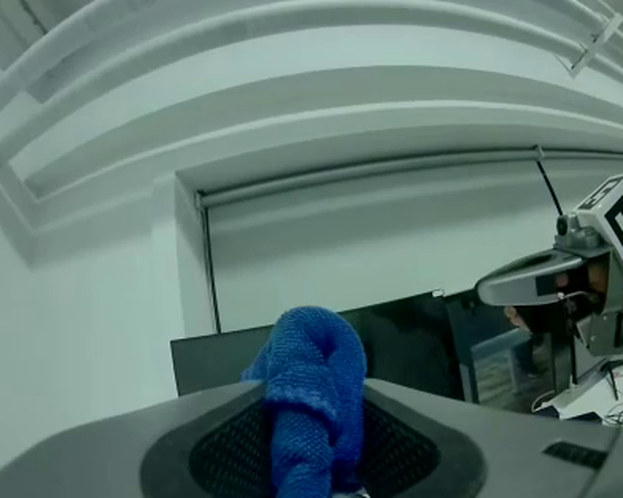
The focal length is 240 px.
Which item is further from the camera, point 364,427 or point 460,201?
point 460,201

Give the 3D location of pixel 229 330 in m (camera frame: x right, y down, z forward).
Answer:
(-0.309, 0.306, 0.847)

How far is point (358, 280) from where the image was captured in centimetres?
88.8

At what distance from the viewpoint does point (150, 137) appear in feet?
2.586

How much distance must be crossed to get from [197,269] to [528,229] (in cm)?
148.3

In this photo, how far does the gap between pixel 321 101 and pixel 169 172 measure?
2.065 feet

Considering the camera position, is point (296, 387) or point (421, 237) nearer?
point (296, 387)

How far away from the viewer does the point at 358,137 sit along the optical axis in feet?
2.753

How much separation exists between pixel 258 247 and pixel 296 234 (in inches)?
6.20

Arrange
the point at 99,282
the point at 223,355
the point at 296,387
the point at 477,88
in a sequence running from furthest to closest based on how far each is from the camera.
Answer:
1. the point at 477,88
2. the point at 99,282
3. the point at 223,355
4. the point at 296,387

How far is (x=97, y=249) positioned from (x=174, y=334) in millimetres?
479

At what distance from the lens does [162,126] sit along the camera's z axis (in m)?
0.770

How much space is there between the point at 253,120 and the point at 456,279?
1.023 meters

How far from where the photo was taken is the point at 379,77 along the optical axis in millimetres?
788

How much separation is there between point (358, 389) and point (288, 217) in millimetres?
891

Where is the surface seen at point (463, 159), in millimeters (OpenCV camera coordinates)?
(716, -426, 998)

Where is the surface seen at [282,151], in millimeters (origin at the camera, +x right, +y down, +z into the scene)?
(-105, -354, 836)

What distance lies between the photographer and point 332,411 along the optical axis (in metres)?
0.075

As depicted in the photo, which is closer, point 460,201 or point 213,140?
point 213,140

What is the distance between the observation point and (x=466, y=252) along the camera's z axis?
2.995 ft

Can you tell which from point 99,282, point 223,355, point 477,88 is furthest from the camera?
point 477,88

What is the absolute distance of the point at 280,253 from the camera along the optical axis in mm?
915

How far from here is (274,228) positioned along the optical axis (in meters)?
0.940
